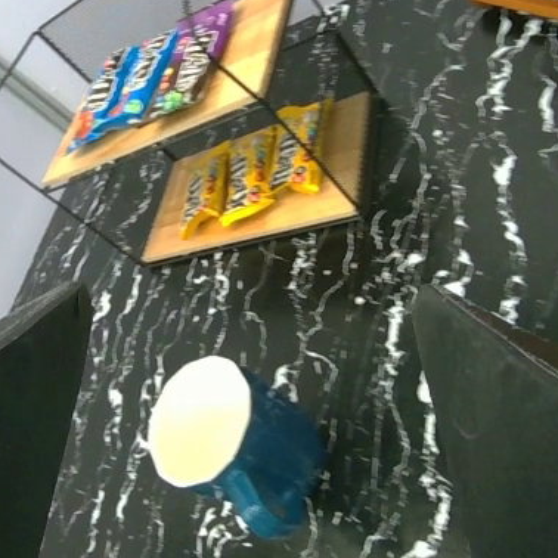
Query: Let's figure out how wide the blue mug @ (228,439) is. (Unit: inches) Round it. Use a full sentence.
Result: The breadth of the blue mug @ (228,439) is about 3 in.
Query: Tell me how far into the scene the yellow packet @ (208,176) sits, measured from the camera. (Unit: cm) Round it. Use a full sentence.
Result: The yellow packet @ (208,176) has a depth from the camera of 65 cm.
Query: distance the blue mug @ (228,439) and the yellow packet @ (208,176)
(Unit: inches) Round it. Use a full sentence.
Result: In the real scene, the blue mug @ (228,439) and the yellow packet @ (208,176) are separated by 14 in, point to point.
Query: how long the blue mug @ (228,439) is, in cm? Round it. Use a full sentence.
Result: Along its longest axis, the blue mug @ (228,439) measures 12 cm.
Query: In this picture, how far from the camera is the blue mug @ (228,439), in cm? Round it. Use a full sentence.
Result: Looking through the camera, the blue mug @ (228,439) is about 34 cm away.
